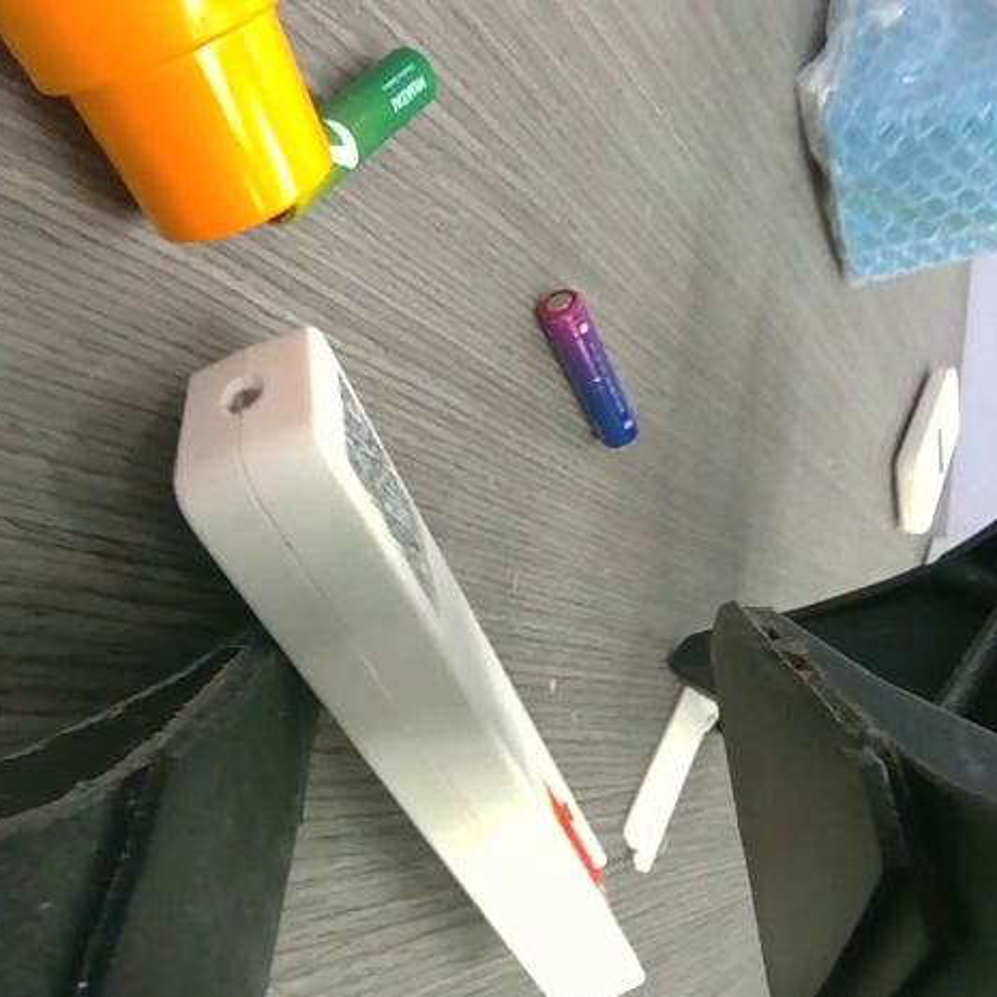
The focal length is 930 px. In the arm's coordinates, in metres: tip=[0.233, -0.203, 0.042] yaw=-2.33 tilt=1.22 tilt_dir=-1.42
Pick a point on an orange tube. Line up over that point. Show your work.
Orange tube: pixel (176, 73)
Spot straight below the gripper: (483, 626)
Gap right in the picture ≈ -0.060 m
Gap up in the picture ≈ 0.068 m
Picture right, in the arm's axes = (cos(yaw), sin(yaw)) = (cos(-2.33), sin(-2.33)) = (-0.688, -0.725)
Picture up, in the arm's axes = (-sin(yaw), cos(yaw)) = (0.725, -0.688)
Move = gap right × picture right + gap up × picture up = -0.060 × (-0.688, -0.725) + 0.068 × (0.725, -0.688) = (0.091, -0.003) m
New position = tip + move = (0.233, -0.203) + (0.091, -0.003) = (0.324, -0.206) m
Distance to move = √(0.091² + (-0.003)²) = 0.091 m
Lined up before the move (within 0.02 m)? 0.091 ≥ 0.02, so no
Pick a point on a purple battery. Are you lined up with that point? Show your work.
Purple battery: pixel (562, 311)
Spot straight below the gripper: (483, 626)
Gap right in the picture ≈ 0.052 m
Gap up in the picture ≈ 0.062 m
Picture right, in the arm's axes = (cos(yaw), sin(yaw)) = (cos(-2.33), sin(-2.33)) = (-0.688, -0.725)
Picture up, in the arm's axes = (-sin(yaw), cos(yaw)) = (0.725, -0.688)
Move = gap right × picture right + gap up × picture up = 0.052 × (-0.688, -0.725) + 0.062 × (0.725, -0.688) = (0.009, -0.080) m
New position = tip + move = (0.233, -0.203) + (0.009, -0.080) = (0.242, -0.283) m
Distance to move = √(0.009² + (-0.080)²) = 0.081 m
Lined up (within 0.02 m)? 0.081 ≥ 0.02, so no
